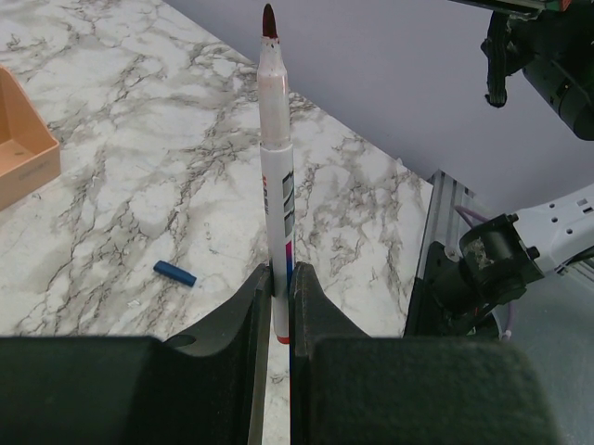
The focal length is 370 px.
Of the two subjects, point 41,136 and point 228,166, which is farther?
point 228,166

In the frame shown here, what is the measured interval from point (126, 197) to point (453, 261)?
0.472 m

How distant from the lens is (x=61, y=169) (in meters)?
0.378

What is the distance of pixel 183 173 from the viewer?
0.445 meters

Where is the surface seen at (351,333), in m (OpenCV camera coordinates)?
(0.011, 0.023, 0.079)

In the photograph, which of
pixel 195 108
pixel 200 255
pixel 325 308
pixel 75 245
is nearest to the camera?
pixel 325 308

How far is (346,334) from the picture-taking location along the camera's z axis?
0.079m

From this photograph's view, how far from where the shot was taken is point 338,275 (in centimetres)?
45.9

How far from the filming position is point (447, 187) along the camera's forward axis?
2.326 ft

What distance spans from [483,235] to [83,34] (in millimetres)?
603

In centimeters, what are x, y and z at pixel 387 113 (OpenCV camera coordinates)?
(16.4, -21.4, 68.3)

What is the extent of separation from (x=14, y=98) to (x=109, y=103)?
139 millimetres

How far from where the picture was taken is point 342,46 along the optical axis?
63.6 centimetres

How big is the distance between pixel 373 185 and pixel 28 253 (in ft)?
1.553

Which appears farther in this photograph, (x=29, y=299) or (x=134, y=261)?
(x=134, y=261)

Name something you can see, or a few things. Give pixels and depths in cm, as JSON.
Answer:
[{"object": "red-tipped pen", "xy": [276, 167], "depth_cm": 10.9}]

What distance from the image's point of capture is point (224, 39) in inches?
27.43

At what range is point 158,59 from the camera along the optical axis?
0.553m
